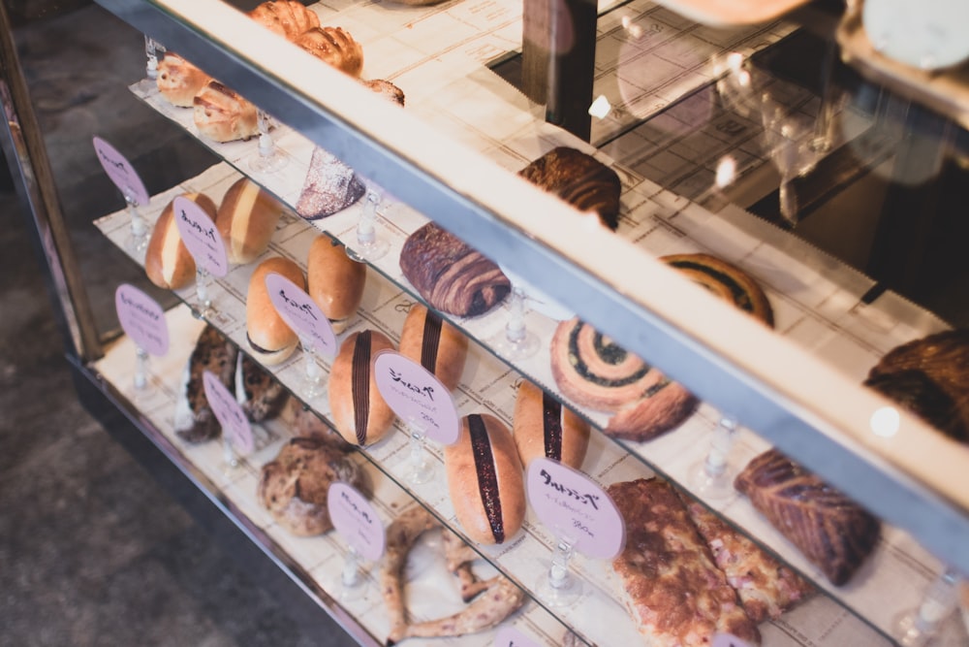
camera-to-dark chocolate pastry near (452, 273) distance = 1.29 m.
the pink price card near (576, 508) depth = 1.25 m.
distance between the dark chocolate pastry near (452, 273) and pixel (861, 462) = 0.47 m.
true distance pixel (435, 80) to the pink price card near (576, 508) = 0.42 m.
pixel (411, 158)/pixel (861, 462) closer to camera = Pixel (861, 462).
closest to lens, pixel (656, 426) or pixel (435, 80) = Pixel (656, 426).
